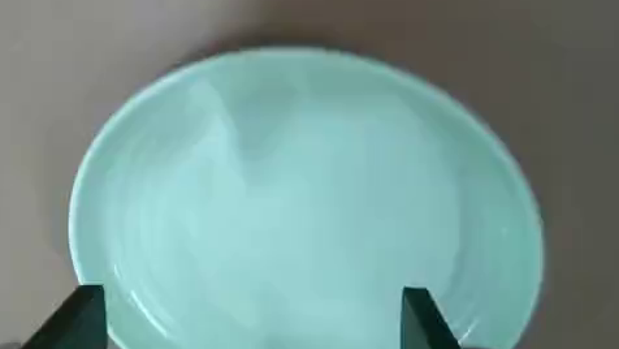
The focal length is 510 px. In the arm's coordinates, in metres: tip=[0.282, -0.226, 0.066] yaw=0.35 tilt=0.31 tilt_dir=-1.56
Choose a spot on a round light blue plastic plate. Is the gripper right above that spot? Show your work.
Round light blue plastic plate: at (259, 205)
Spot straight below the gripper: (282, 188)
Offset right in the image ~ -0.011 m
Offset up in the image ~ -0.009 m
Image right, in the arm's axes = (cos(yaw), sin(yaw)) = (cos(0.35), sin(0.35)) = (0.939, 0.343)
Image up, in the arm's axes = (-sin(yaw), cos(yaw)) = (-0.343, 0.939)
Move = offset right * image right + offset up * image up = -0.011 * (0.939, 0.343) + (-0.009) * (-0.343, 0.939) = (-0.007, -0.012) m
Target = tip + move = (0.282, -0.226) + (-0.007, -0.012) = (0.275, -0.238) m
Distance to move = sqrt((-0.007)**2 + (-0.012)**2) = 0.014 m
Lined up (within 0.02 m)? 0.014 < 0.02, so yes
